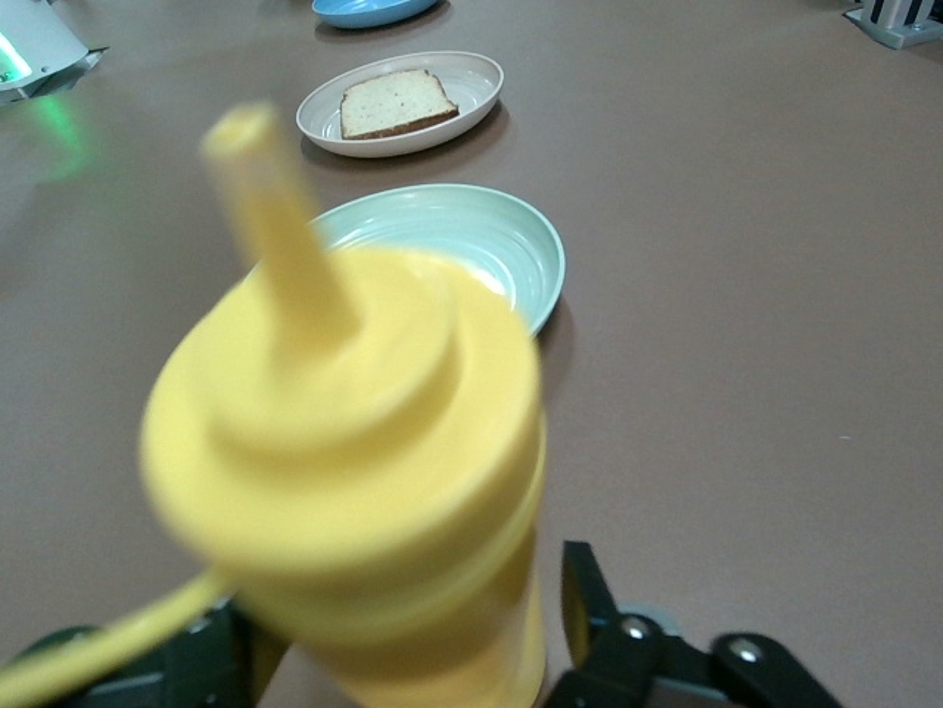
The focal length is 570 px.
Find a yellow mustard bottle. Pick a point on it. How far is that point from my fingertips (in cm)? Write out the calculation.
Where the fingertips would meet: pixel (437, 564), depth ≈ 16.4 cm
Yellow mustard bottle: pixel (342, 434), depth ≈ 8.1 cm
Ahead = object depth - fingertip depth = 8.1 - 16.4 = -8.3 cm
Right of the fingertips ≈ -0.8 cm
Down from the fingertips ≈ -4.9 cm
Total distance = √(ahead² + right² + down²) = √((-8.3)² + (-0.8)² + (-4.9)²) = 9.7 cm
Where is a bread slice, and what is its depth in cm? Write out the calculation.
Position in the image: (401, 102)
Edges: (341, 116), (444, 93)
Span in pixels = √((444 - 341)² + (116 - 93)²) = 106 px
Physical span ≈ 10.0 cm
Distance = focal length × physical span / span in pixels = 570 × 10.0 / 106 = 53.8 cm
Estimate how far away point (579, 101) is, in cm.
51.7
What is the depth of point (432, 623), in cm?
9.5
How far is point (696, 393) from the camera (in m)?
0.28
